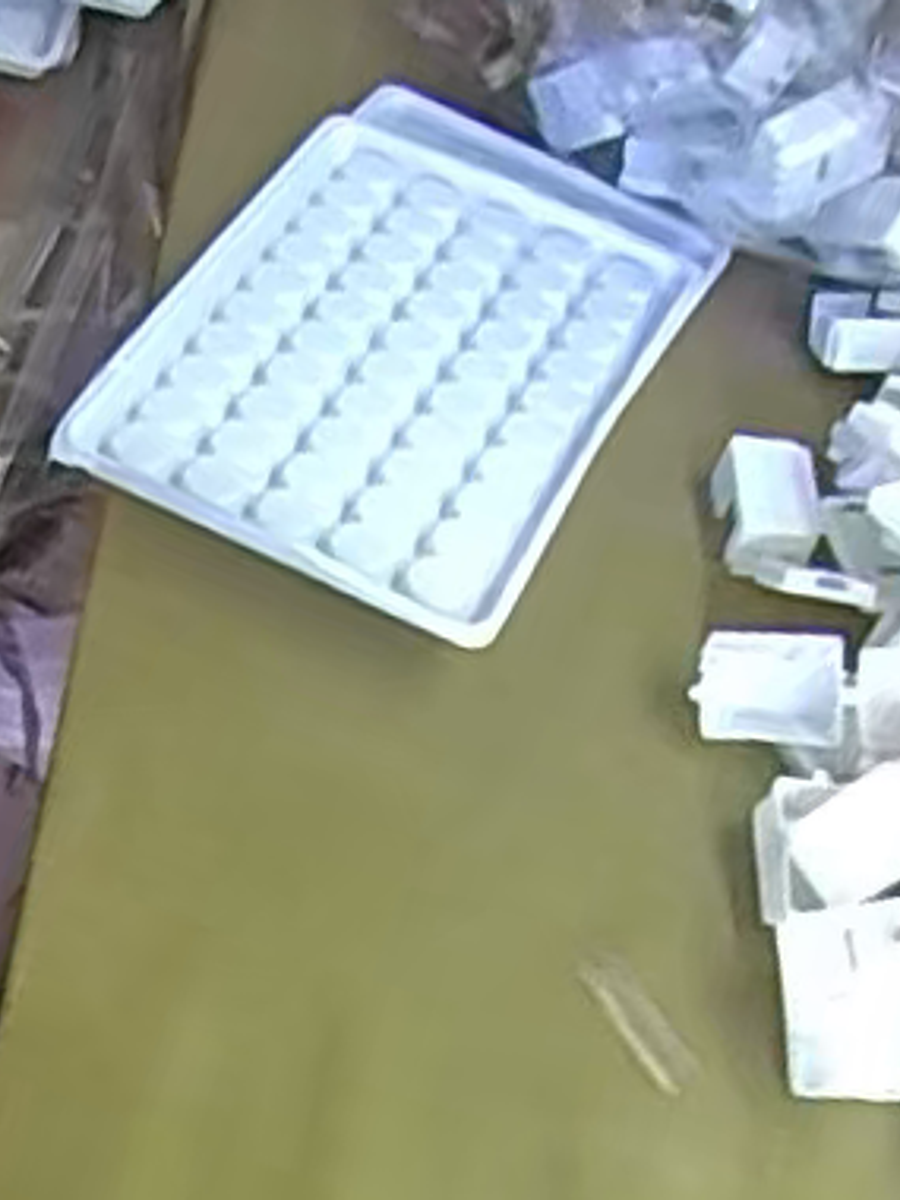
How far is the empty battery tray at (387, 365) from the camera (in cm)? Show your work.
Edge pixels: (518, 140), (260, 556)
Physical span ≈ 10.4 cm
Span in pixels = √((518 - 260)² + (556 - 140)²) = 490 px
Focal length ≈ 1850 px
Distance from the camera = focal length × physical span / span in pixels = 1850 × 10.4 / 490 = 39.3 cm
